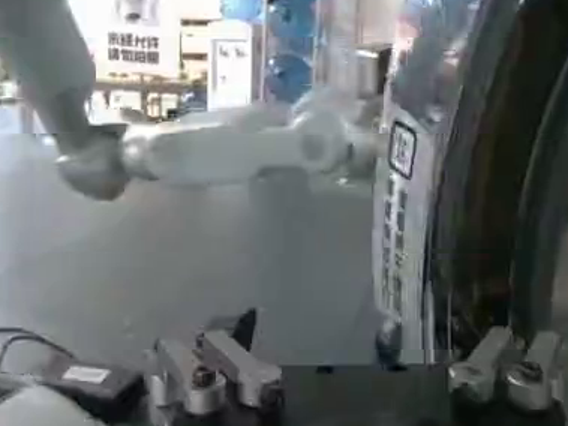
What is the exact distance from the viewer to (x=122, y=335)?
1.112m

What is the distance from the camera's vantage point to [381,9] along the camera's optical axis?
3195mm

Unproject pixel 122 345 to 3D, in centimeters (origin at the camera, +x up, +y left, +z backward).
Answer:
(-27.6, 33.5, -107.3)

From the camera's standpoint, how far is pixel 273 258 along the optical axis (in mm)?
1596

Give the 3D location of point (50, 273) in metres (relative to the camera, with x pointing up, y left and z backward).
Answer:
(-0.161, 0.621, -1.386)

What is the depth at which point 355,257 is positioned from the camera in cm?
166.3

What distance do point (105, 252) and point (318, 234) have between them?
2.421ft

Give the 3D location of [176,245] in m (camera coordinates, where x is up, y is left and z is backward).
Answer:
(-0.104, 0.347, -1.660)

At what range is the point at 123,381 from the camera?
882mm

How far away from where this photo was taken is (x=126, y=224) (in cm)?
182.6

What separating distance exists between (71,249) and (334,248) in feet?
2.744

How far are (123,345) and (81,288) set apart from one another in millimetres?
316

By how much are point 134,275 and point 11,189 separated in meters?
1.026

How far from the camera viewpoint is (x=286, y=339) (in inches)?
44.58

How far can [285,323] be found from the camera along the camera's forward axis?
3.939 ft

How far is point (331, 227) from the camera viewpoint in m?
1.964
